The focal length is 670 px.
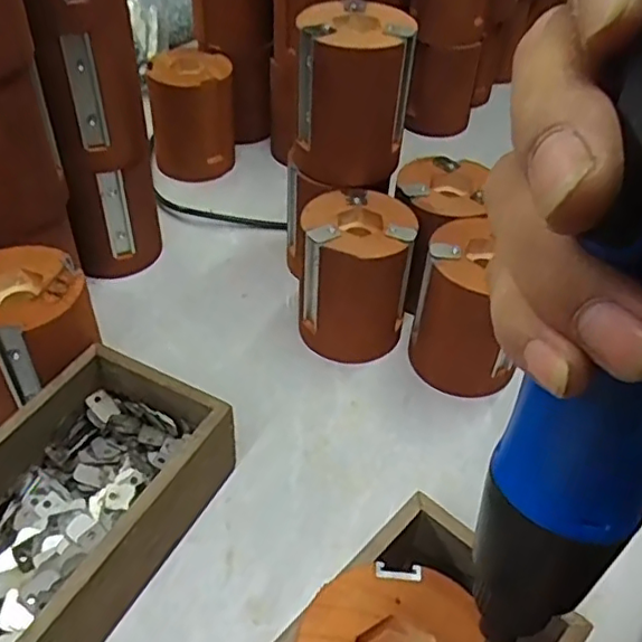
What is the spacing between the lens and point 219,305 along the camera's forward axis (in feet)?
1.781

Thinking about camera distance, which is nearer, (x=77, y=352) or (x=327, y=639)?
(x=327, y=639)

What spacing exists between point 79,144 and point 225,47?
0.265m

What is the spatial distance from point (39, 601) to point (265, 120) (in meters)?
0.527

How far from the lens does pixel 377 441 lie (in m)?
0.447

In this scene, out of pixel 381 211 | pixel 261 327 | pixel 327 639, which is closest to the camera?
pixel 327 639

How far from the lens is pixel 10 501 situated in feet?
1.235

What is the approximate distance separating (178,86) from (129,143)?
0.142 m

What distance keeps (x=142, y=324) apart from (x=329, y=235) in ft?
0.565

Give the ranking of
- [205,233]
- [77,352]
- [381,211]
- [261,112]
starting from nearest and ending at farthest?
[77,352], [381,211], [205,233], [261,112]

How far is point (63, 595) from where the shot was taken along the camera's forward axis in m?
0.304

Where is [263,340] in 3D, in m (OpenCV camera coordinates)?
(-0.045, 0.015, 0.517)

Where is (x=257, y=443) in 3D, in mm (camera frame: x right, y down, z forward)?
(-42, 82, 446)

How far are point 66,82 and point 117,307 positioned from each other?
0.555 ft

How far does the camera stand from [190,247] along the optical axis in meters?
0.594

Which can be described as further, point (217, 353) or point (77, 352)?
point (217, 353)

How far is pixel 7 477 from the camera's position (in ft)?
1.244

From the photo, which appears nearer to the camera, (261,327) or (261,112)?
(261,327)

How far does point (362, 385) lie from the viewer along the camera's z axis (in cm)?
47.6

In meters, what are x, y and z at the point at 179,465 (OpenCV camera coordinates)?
(-0.075, 0.077, 0.354)

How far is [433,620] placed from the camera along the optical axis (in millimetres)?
255

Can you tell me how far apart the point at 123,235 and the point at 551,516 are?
0.451 meters

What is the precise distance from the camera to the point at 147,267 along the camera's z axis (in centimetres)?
56.5
